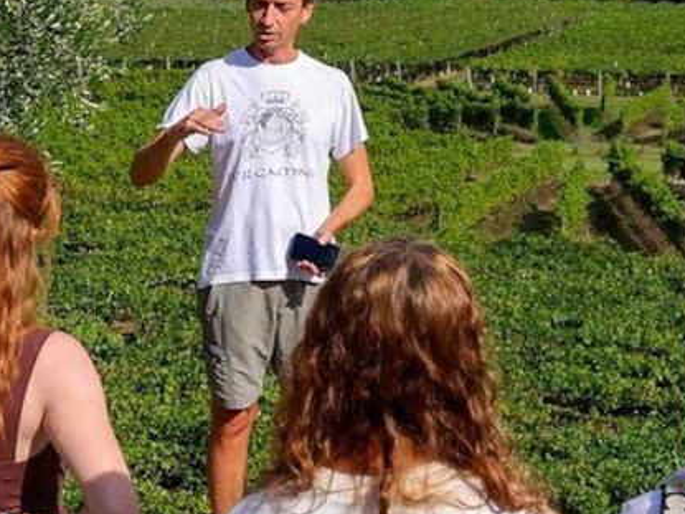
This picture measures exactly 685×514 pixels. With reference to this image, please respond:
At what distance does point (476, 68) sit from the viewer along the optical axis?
2004 inches

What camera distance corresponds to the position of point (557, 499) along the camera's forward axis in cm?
915

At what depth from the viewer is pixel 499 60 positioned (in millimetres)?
52923

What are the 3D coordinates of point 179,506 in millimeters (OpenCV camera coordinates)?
(-925, 1411, 8123)

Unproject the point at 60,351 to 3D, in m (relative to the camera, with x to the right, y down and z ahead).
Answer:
(-0.59, 0.20, 3.00)

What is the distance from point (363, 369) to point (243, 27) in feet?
233

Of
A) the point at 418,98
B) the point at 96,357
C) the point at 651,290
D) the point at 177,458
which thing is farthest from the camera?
the point at 418,98

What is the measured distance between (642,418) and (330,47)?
5156cm

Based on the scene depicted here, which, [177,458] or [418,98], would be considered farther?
[418,98]

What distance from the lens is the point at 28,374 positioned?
9.73 feet

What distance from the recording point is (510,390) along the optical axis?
12.4m

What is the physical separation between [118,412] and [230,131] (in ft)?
19.1

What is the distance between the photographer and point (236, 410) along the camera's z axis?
5507 millimetres

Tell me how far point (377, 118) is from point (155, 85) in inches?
330

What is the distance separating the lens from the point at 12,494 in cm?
304

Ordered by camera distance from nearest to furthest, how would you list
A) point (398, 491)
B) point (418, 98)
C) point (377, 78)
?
point (398, 491) → point (418, 98) → point (377, 78)

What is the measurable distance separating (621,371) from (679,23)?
2643 inches

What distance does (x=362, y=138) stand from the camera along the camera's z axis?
564 cm

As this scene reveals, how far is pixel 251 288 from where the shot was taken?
17.5ft

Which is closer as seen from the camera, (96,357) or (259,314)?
(259,314)

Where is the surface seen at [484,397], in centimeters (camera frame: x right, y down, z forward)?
(25, 25, 256)

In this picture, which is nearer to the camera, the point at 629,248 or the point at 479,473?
the point at 479,473

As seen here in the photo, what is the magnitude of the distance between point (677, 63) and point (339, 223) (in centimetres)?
4934
